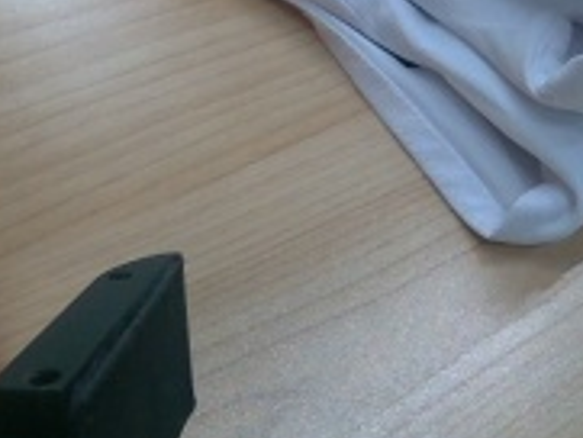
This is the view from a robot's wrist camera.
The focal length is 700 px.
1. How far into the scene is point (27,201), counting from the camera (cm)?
15.9 cm.
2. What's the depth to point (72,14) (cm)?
20.4 cm.
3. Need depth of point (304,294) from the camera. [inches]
5.6 in.
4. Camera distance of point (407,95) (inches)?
6.7 in.
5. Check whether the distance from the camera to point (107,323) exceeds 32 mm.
Yes.
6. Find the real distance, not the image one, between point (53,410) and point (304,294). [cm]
7.8 cm.
